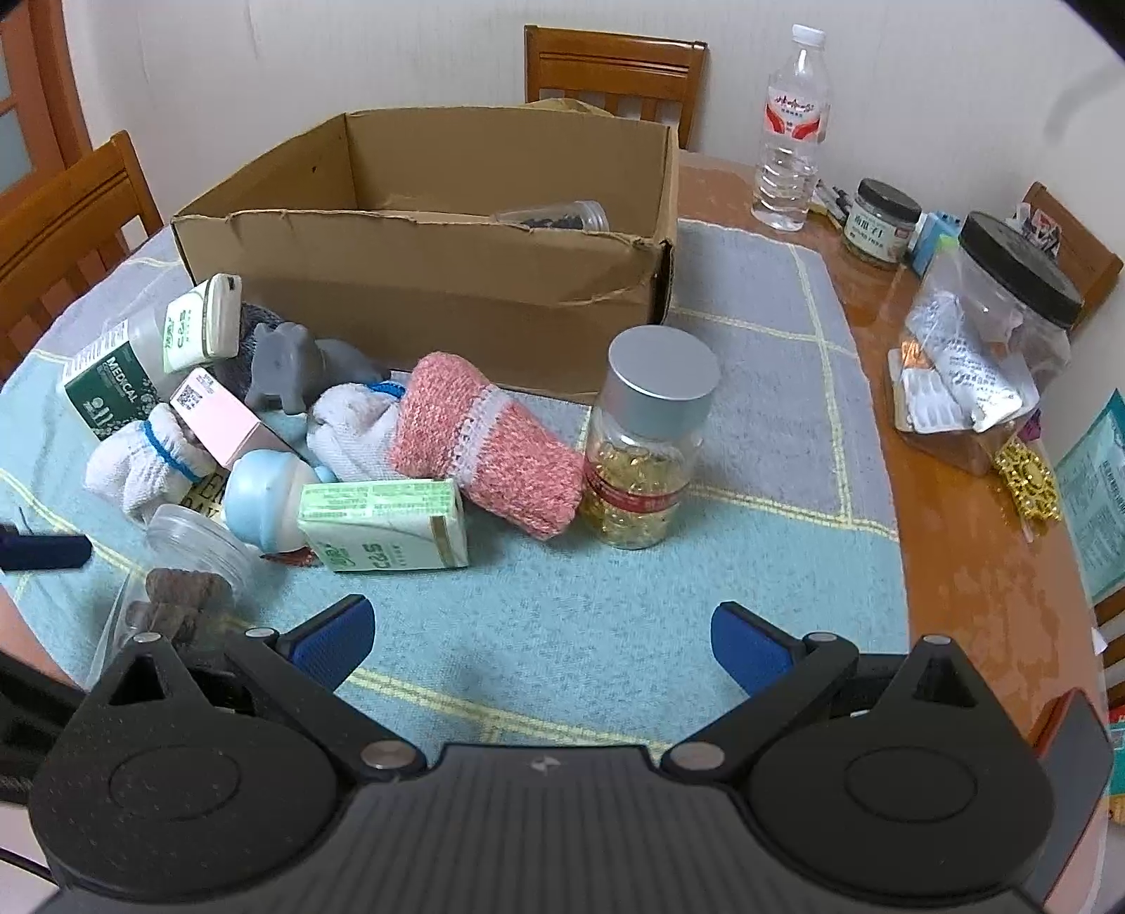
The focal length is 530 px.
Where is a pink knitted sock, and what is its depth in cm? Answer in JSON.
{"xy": [463, 429], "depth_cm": 19.8}
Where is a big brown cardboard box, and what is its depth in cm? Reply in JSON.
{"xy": [408, 280], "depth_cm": 23.7}
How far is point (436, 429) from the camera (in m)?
0.194
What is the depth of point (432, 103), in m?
1.029
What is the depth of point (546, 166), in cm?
37.4
